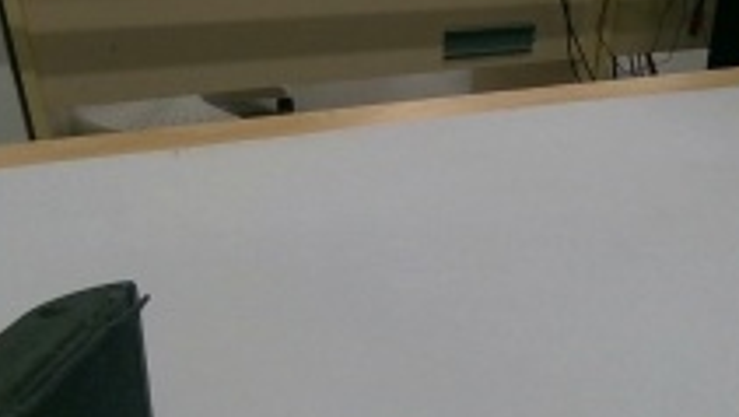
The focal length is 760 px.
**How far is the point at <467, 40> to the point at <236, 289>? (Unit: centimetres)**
~140.1 centimetres

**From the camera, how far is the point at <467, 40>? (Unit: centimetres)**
~161.8 centimetres

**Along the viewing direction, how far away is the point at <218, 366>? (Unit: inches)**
~9.9 inches

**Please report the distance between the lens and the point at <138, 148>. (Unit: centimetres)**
~48.2 centimetres

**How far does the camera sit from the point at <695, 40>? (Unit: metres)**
~1.779 metres

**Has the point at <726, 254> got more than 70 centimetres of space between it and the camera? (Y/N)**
N

